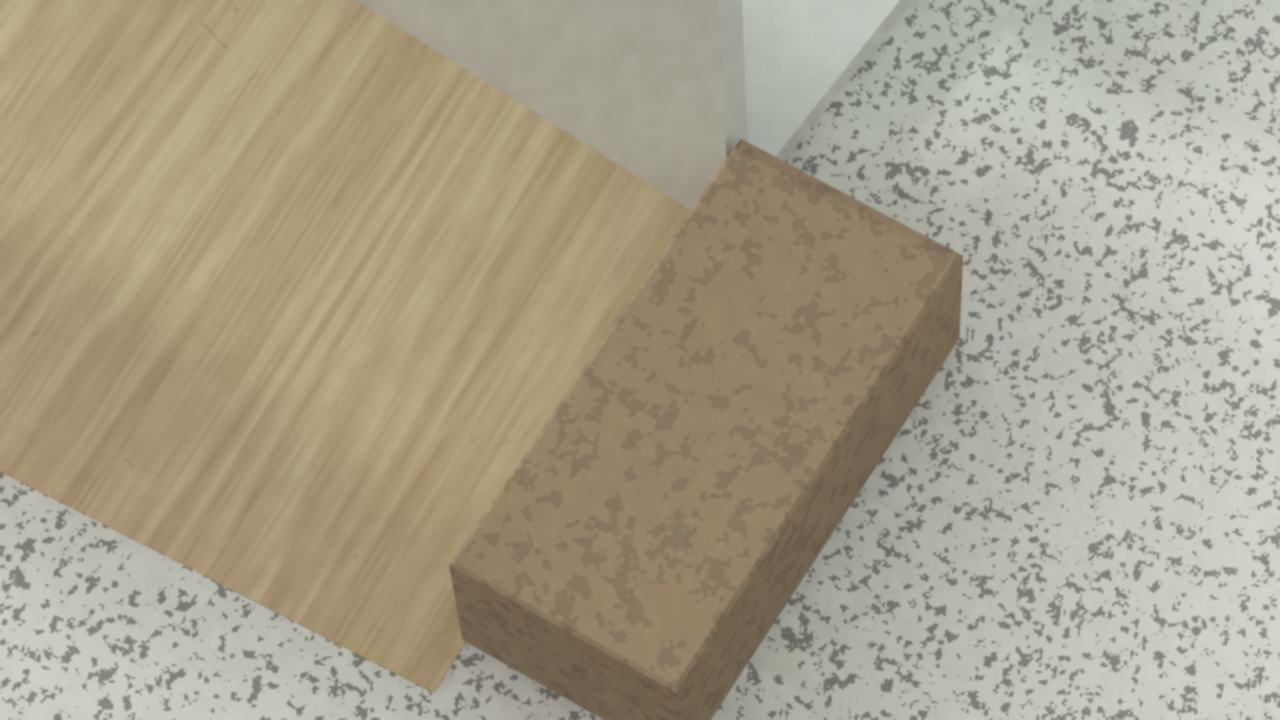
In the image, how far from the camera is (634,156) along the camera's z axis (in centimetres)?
98.4

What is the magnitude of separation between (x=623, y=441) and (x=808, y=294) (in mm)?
45

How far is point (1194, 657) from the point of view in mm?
944

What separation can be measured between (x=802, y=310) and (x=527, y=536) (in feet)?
0.22

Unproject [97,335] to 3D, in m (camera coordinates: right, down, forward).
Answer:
(-0.104, -0.005, 0.981)

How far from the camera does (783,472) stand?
92.3cm

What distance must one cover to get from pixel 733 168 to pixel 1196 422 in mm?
101

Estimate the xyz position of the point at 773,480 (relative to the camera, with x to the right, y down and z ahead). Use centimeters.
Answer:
(2.4, 2.2, 92.2)

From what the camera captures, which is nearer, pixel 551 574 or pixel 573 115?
pixel 551 574

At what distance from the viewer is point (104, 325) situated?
0.98 meters

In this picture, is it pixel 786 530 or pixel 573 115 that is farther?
pixel 573 115

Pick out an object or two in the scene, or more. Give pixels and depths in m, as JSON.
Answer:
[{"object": "box", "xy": [709, 445], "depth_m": 0.926}]

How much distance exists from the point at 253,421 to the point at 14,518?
4.9 cm

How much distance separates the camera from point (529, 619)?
91.8cm

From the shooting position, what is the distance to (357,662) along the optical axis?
0.95m

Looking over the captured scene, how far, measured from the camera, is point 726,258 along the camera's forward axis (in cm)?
94.2

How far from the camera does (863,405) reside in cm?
92.9
